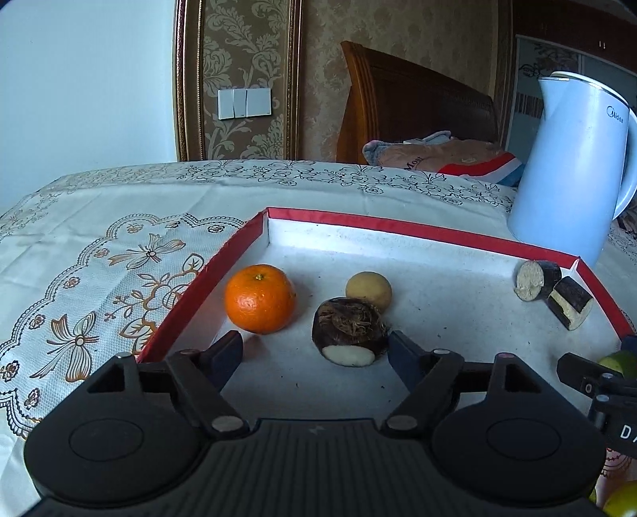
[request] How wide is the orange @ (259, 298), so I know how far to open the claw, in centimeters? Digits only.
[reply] 4.1
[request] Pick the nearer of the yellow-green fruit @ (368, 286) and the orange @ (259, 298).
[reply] orange
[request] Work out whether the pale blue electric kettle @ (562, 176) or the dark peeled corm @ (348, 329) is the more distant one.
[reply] pale blue electric kettle
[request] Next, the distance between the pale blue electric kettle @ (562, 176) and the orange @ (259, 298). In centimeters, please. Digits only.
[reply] 34.4
